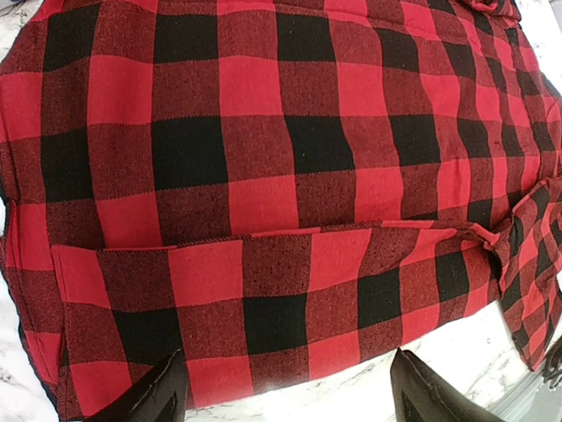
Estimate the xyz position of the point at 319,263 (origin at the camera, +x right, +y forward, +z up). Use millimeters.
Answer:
(20, 176, -28)

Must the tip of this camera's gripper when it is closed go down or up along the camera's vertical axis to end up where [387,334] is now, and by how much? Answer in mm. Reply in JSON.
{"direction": "down", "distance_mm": 34}

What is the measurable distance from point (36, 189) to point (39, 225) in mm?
21

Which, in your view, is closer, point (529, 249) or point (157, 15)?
point (157, 15)

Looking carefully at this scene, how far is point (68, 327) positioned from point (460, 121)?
1.084ft

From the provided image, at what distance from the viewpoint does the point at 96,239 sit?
5.50 inches

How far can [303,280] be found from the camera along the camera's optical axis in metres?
0.175

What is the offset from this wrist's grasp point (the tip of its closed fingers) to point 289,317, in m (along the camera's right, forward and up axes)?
(0.001, 0.083, -0.009)

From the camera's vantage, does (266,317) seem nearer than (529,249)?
Yes

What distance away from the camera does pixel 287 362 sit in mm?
177

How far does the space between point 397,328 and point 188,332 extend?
0.149 metres

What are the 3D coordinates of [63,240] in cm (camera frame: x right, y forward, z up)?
(-12.7, 13.6, -1.3)

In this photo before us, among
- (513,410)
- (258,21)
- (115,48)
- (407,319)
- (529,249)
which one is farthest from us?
(513,410)

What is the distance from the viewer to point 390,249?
0.617 ft

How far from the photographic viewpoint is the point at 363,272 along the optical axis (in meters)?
0.191

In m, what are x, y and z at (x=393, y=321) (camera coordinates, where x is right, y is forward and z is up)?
(0.080, 0.202, -0.078)

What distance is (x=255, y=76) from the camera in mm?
167

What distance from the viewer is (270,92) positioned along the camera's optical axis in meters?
0.171

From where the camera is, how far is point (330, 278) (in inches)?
7.18

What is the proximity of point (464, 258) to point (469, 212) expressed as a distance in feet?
0.133

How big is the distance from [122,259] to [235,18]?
0.534 feet

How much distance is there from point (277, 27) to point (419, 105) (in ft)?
0.399

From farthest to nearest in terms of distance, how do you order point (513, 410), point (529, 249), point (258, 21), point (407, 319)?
point (513, 410), point (529, 249), point (407, 319), point (258, 21)

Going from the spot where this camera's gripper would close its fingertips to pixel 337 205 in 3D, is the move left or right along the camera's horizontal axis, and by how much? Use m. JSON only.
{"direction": "right", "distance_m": 0.031}

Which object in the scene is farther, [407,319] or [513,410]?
[513,410]

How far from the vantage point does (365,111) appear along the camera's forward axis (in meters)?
0.193

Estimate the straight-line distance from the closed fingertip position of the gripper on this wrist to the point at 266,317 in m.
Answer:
0.079
